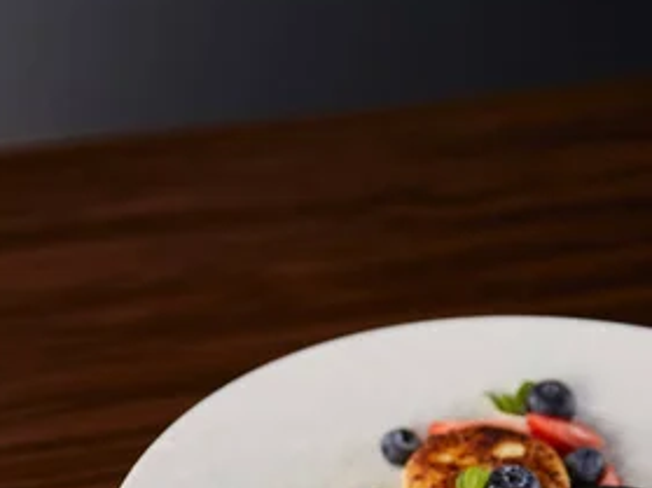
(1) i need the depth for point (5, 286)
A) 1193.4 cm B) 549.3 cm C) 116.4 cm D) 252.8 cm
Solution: C) 116.4 cm
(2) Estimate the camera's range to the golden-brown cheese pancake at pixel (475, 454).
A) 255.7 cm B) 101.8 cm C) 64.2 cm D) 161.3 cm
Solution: B) 101.8 cm
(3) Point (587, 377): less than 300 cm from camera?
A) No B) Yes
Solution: B) Yes
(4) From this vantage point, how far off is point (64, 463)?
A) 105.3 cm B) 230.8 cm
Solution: A) 105.3 cm
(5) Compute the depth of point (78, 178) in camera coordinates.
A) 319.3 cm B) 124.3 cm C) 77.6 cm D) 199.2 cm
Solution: B) 124.3 cm
